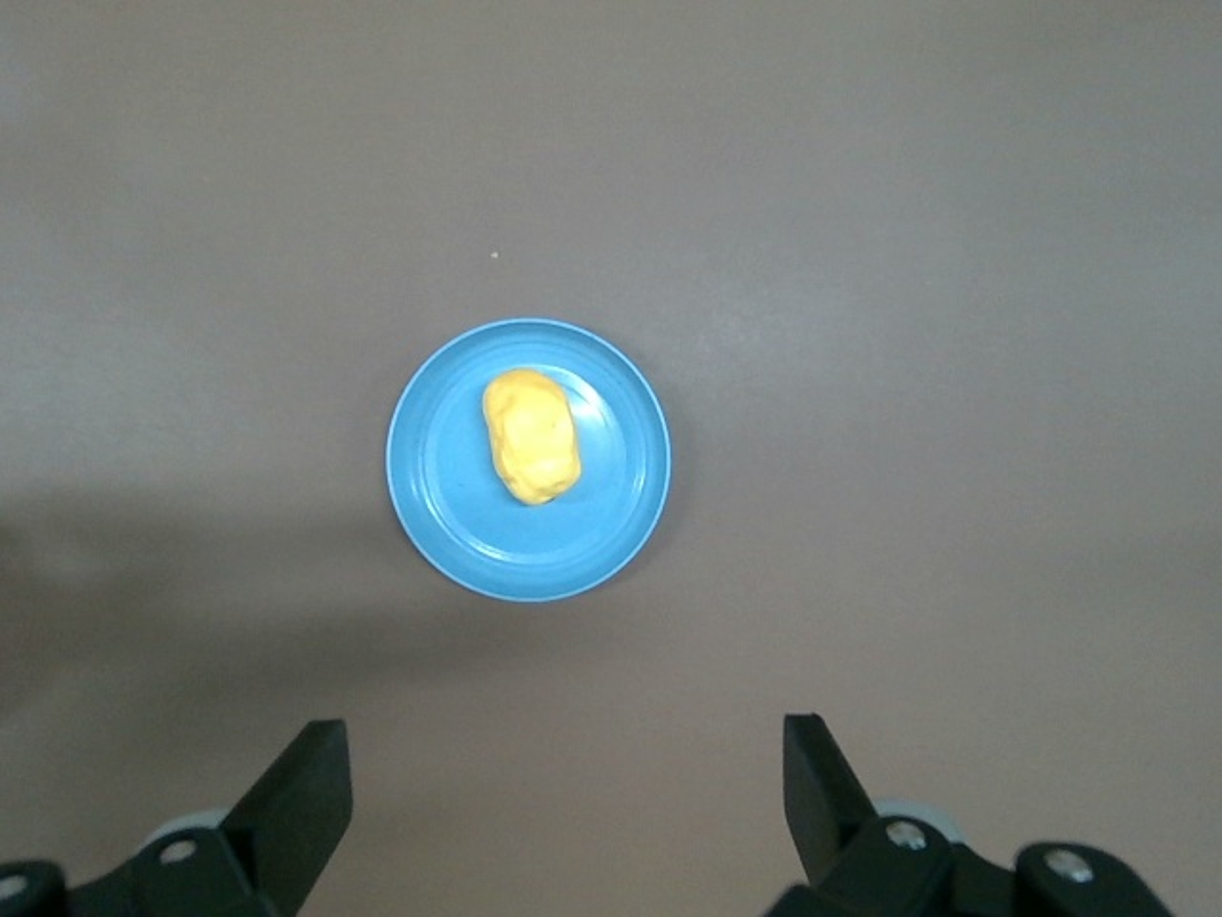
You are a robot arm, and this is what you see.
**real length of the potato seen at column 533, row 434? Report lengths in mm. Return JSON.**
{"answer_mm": 89}

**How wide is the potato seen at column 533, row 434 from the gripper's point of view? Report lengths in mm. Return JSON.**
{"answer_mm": 58}

